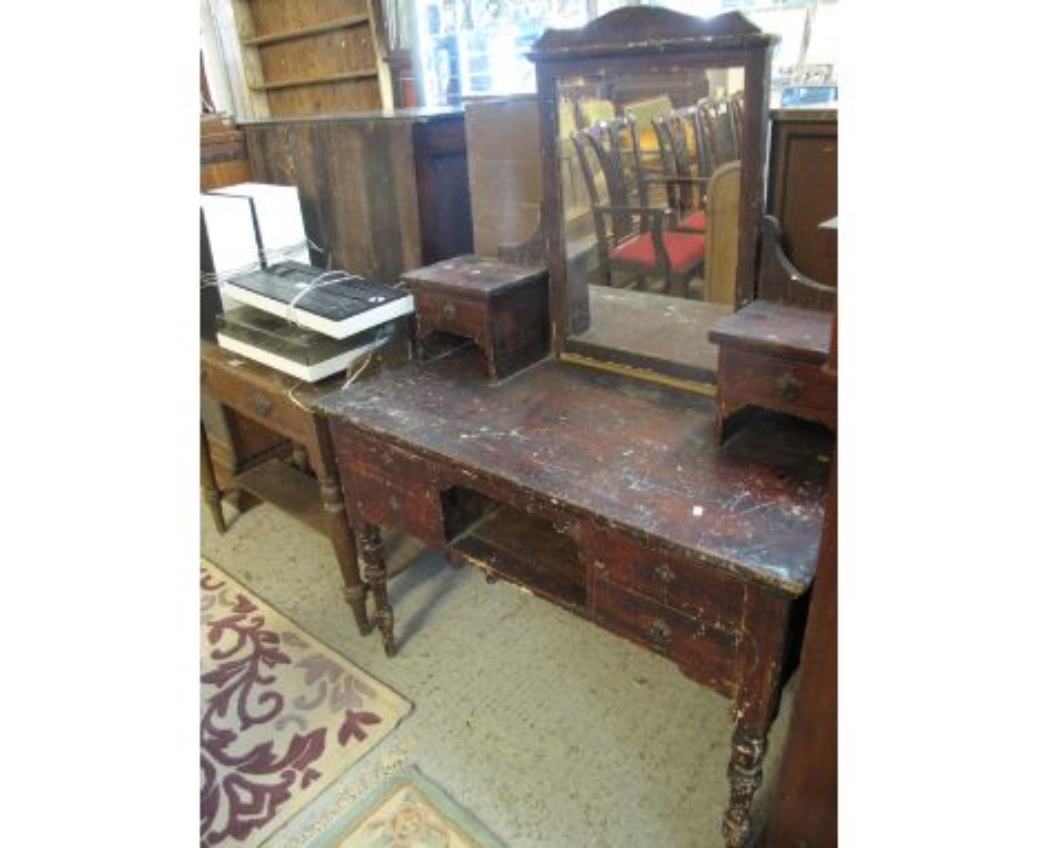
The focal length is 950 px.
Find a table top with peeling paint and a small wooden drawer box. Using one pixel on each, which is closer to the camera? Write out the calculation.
Table top with peeling paint: pixel (618, 458), depth ≈ 168.7 cm
Small wooden drawer box: pixel (485, 309), depth ≈ 193.5 cm
Comparison: 168.7 < 193.5
Closer: table top with peeling paint
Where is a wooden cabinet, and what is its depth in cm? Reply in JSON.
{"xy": [374, 185], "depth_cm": 233.6}
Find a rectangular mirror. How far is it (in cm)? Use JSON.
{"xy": [652, 185], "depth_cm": 184.8}
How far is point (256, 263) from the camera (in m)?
2.458
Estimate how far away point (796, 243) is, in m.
1.715
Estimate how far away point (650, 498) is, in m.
1.582
